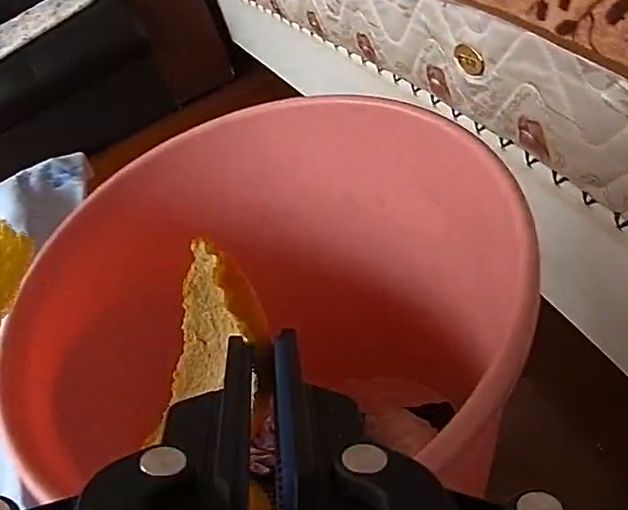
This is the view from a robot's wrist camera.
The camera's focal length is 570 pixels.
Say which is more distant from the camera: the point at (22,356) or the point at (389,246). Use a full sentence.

Of the point at (22,356) and the point at (389,246), the camera is farther from the point at (389,246).

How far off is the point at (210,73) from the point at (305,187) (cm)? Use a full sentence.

Taking depth into account, the point at (305,187) and the point at (210,73) are 121.5 centimetres apart.

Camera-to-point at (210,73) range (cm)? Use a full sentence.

The depth at the point at (210,73) is 141.6 centimetres.

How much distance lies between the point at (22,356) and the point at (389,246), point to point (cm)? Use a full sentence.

The 3D distance between the point at (22,356) and the point at (389,246) comes to 20.0 centimetres.

